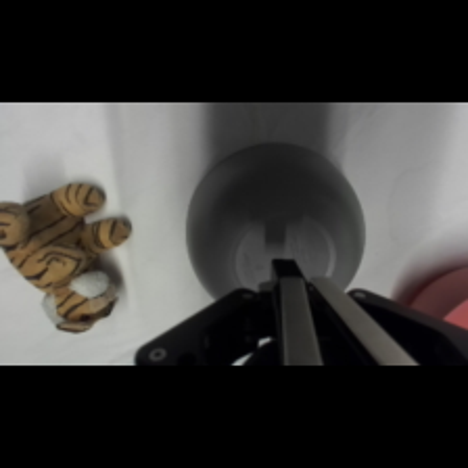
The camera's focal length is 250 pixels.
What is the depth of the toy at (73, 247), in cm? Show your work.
True size ~ 11.5 cm
Edges: (39, 199), (112, 303)
Apparent size = sqrt((112 - 39)**2 + (303 - 199)**2) = 127 px
Distance from the camera = focal length * true size / apparent size = 250 * 11.5 / 127 = 22.6 cm
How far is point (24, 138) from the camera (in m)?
0.23
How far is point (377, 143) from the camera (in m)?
0.24
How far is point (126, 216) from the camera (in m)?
0.25
